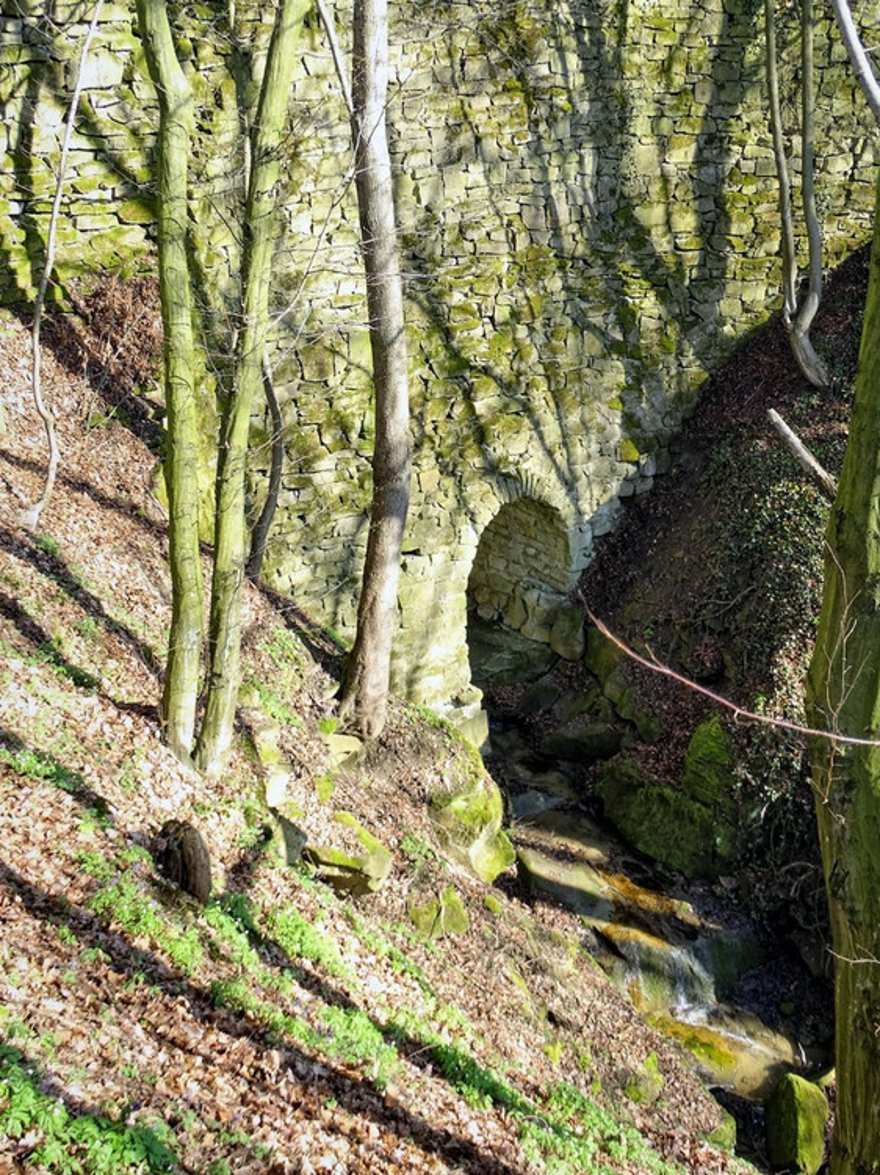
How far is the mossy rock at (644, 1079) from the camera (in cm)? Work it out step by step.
Opposite edges: (657, 1054), (630, 1099)
Real span ≈ 34.1 cm
Apparent span = √((657 − 630)² + (1099 − 1054)²) = 52 px
Focal length ≈ 1020 px
Distance = focal length × real span ÷ apparent span = 1020 × 34.1 ÷ 52 = 668.9 cm
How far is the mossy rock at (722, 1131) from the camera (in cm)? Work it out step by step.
Opposite edges: (722, 1107), (722, 1151)
Real span ≈ 28.7 cm
Apparent span = 1151 − 1107 = 44 px
Distance = focal length × real span ÷ apparent span = 1020 × 28.7 ÷ 44 = 665.3 cm
